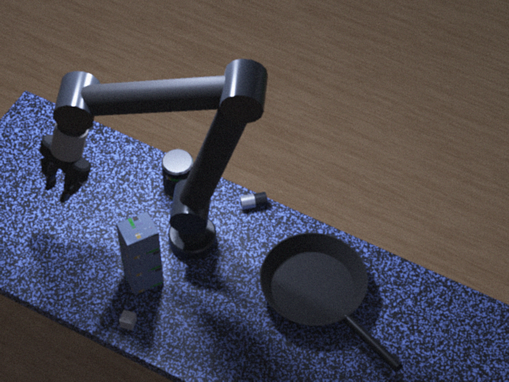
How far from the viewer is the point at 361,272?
98.33 inches

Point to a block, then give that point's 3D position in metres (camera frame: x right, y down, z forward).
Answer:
[127, 320], at (-0.275, 0.280, 2.426)

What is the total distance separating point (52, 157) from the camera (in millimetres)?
2395

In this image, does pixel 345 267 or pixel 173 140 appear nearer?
pixel 345 267

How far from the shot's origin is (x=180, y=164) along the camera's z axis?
257.0 centimetres

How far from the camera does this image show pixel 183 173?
100.80 inches

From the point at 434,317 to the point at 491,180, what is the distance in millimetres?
1093

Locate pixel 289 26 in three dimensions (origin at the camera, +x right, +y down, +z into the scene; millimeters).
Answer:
(121, -563, 3831)

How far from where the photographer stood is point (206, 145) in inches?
88.86

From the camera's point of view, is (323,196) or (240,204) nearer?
(240,204)

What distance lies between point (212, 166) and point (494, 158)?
148.8 centimetres

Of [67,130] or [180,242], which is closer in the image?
[67,130]

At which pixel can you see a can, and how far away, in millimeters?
[175, 169], 2562 millimeters

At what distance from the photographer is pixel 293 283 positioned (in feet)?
8.245

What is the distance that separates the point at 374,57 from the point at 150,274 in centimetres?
157.3

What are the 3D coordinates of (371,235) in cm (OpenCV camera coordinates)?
(34.8, 13.4, 334.0)

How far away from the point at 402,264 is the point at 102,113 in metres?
0.782

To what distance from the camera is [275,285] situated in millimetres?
2510

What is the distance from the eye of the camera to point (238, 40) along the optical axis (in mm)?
3789
